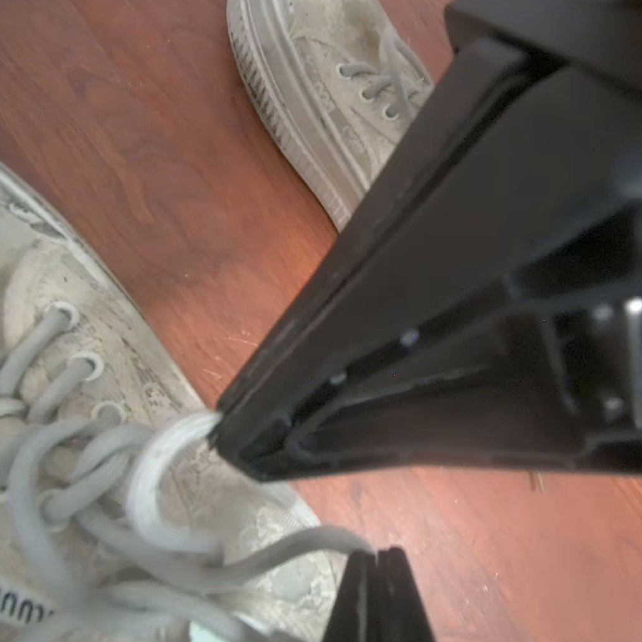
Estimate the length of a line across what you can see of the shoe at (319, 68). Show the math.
Actual span ≈ 9.3 cm
Opposite edges: (257, 112), (389, 20)
Span in pixels = √((389 − 257)² + (112 − 20)²) = 161 px
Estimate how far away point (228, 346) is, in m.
0.194
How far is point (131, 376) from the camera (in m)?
0.129
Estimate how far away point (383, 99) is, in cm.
21.4
